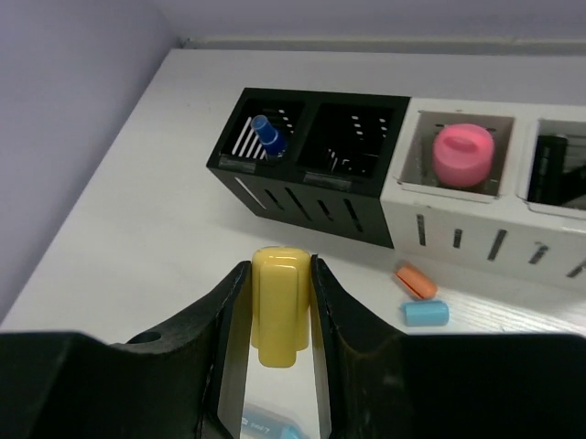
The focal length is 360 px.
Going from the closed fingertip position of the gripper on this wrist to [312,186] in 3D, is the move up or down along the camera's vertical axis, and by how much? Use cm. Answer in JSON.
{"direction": "up", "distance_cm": 5.2}

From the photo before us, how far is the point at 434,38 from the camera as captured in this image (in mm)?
535

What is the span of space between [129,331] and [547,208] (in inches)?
19.05

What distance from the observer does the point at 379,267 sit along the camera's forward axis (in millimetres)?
403

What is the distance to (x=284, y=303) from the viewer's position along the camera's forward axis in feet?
0.45

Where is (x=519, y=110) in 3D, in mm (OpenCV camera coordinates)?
(179, -89, 286)

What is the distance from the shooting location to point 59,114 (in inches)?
23.43

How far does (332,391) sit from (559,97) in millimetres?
495

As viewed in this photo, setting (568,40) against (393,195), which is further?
(568,40)

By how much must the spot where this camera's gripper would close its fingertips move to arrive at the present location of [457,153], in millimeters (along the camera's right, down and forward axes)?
(126, -71, 119)

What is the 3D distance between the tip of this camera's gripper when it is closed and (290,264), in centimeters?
1.5

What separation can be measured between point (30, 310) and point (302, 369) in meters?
0.46

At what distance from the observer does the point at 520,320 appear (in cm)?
33.6

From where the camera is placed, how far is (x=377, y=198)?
0.30 metres

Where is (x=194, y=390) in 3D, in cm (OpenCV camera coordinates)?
(-1.7, 2.8, 6.0)

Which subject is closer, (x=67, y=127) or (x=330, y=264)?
(x=330, y=264)

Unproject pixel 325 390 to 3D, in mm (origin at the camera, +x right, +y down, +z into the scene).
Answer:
(6, 35, 75)

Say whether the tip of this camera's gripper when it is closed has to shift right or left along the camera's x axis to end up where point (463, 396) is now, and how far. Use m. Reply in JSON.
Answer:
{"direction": "right", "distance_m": 0.020}

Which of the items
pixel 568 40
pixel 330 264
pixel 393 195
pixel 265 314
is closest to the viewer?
pixel 265 314

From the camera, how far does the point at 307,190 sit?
0.34 m

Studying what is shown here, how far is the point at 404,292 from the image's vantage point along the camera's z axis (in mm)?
382

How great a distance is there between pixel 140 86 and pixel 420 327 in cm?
67.3

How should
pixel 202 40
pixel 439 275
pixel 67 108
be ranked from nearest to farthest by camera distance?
pixel 439 275 < pixel 67 108 < pixel 202 40

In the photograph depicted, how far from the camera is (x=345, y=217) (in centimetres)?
36.8

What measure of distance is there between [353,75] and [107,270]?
47.1 cm

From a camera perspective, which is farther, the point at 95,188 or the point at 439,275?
the point at 95,188

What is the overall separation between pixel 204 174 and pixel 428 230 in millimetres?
359
